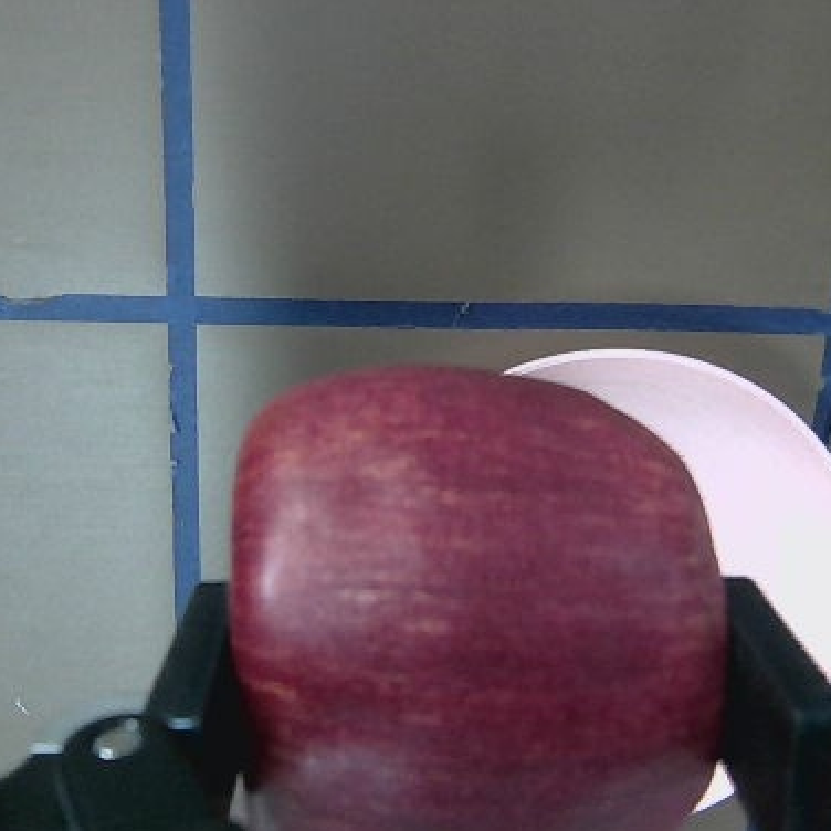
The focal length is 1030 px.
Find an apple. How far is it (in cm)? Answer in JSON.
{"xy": [476, 600], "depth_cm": 12.5}
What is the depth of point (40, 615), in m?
0.403
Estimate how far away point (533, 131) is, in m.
0.359
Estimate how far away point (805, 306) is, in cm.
38.0
